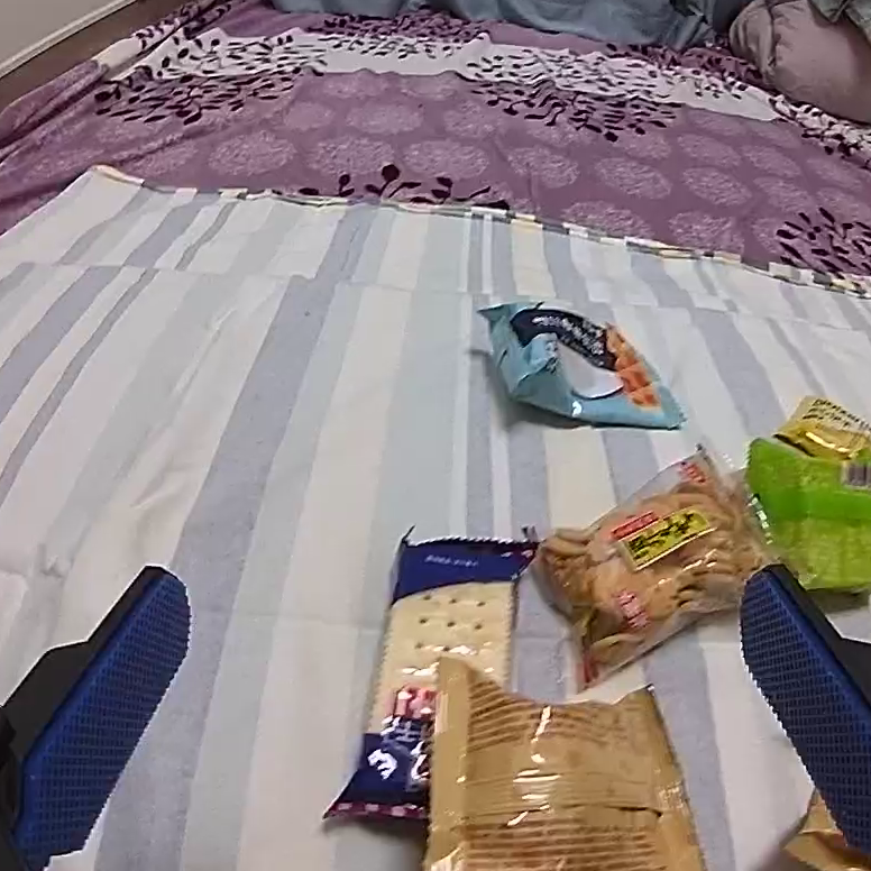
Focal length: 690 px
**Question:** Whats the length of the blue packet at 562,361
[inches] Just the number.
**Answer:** 4.3

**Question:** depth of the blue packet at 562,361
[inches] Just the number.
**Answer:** 13.8

